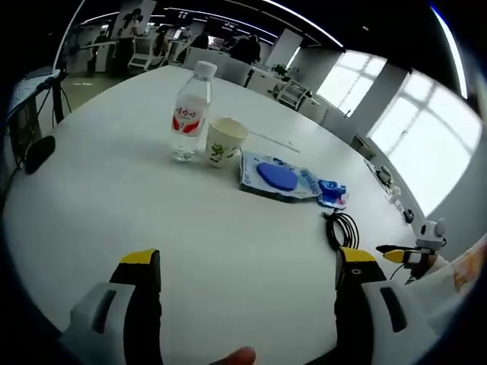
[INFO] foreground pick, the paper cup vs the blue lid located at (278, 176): The paper cup.
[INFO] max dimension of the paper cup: 9.4cm.
